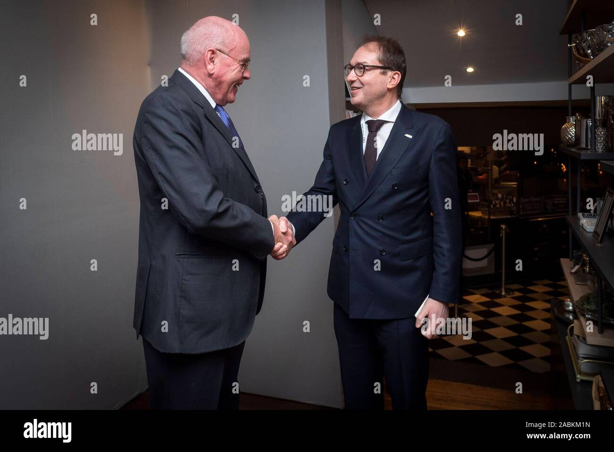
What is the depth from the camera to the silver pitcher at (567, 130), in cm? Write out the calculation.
Edge pixels: (568, 115), (568, 146)
True size parallel to the image plane ≈ 18.1 cm
Apparent size = 146 − 115 = 31 px
Focal length ≈ 530 px
Distance from the camera = focal length × true size ÷ apparent size = 530 × 18.1 ÷ 31 = 309.5 cm
